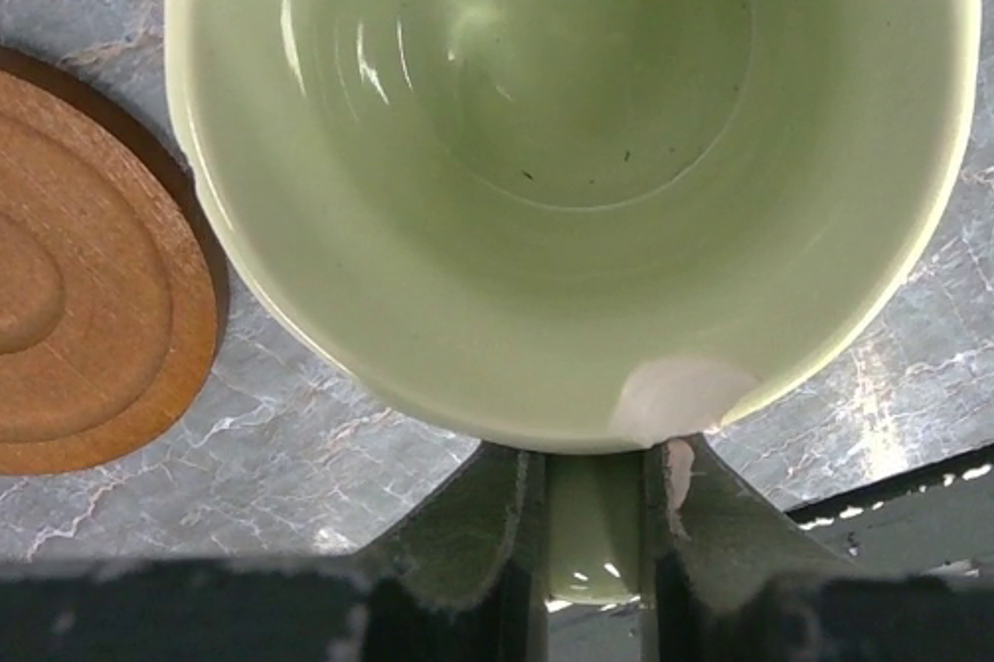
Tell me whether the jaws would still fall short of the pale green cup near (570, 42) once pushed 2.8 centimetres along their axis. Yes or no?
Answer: yes
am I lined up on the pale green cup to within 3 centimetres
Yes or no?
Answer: no
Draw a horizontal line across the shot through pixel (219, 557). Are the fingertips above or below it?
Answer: above
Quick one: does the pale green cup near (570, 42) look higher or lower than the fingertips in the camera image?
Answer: higher
